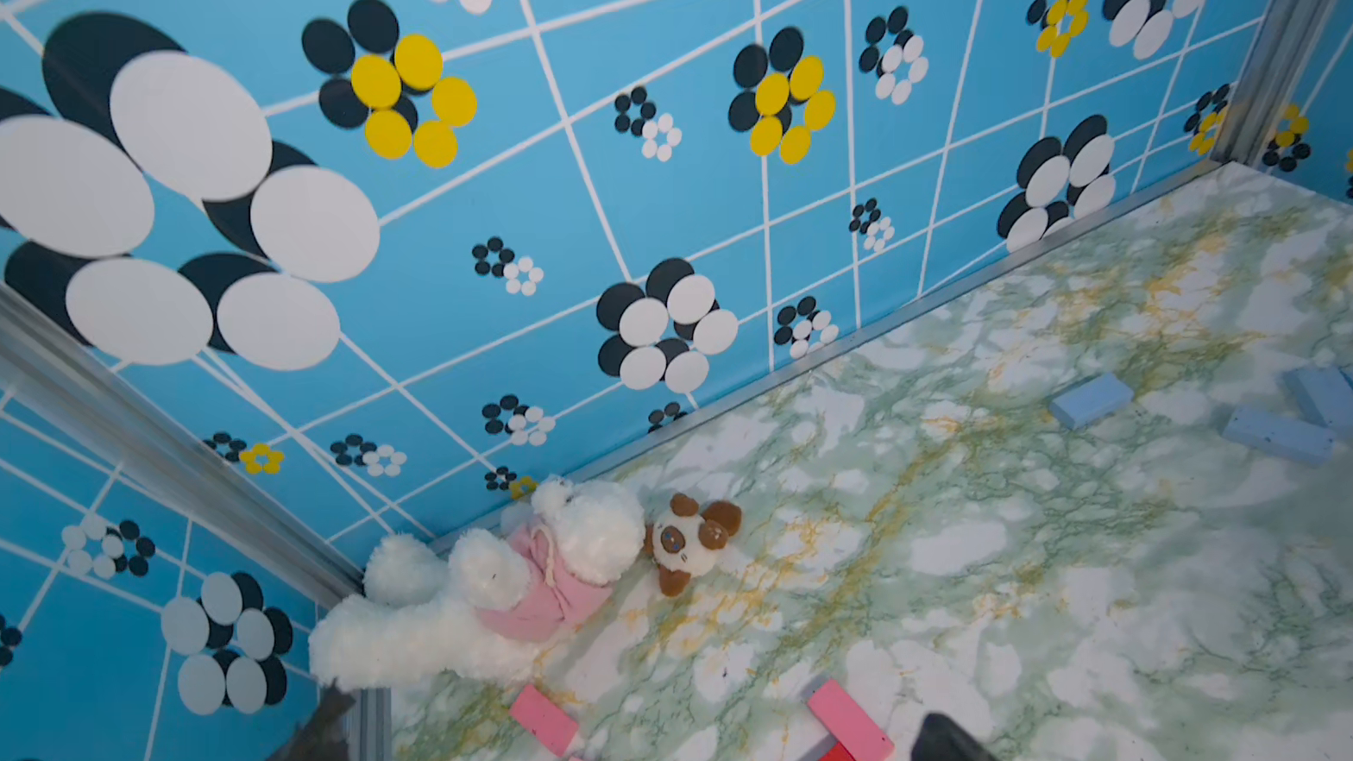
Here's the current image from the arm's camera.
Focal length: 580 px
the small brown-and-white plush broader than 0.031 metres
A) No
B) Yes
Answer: B
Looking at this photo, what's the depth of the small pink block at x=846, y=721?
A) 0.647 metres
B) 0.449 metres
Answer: B
